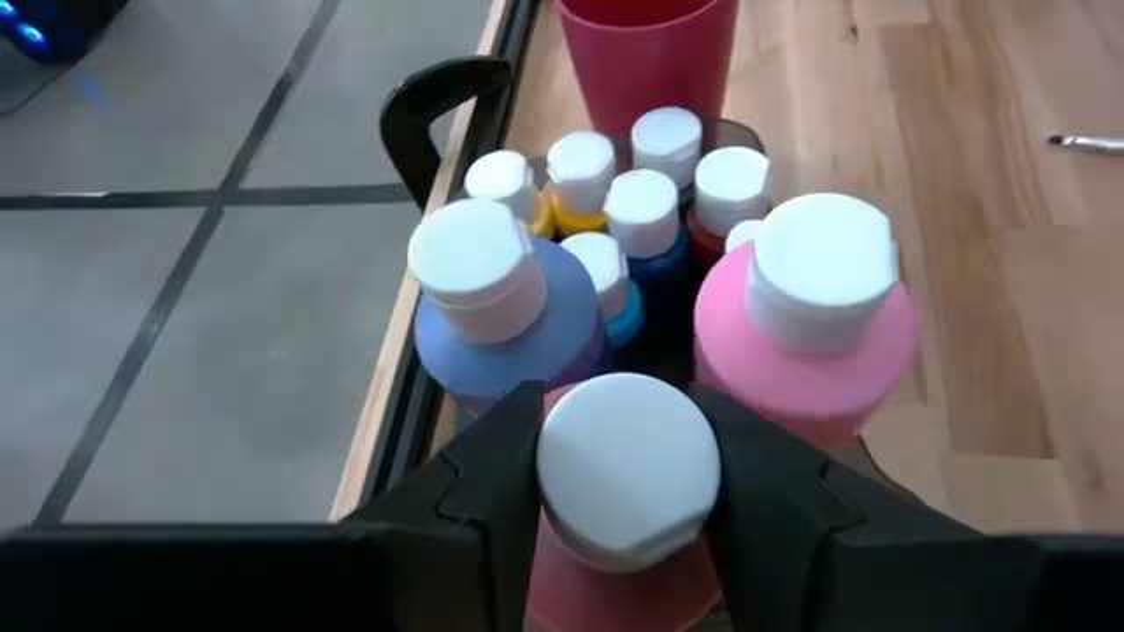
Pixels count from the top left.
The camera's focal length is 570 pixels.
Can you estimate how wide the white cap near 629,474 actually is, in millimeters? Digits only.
27
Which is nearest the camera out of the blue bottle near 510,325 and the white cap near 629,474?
white cap
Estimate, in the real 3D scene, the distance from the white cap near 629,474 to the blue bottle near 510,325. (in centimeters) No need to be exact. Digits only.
6
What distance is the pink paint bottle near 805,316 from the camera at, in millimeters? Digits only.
107
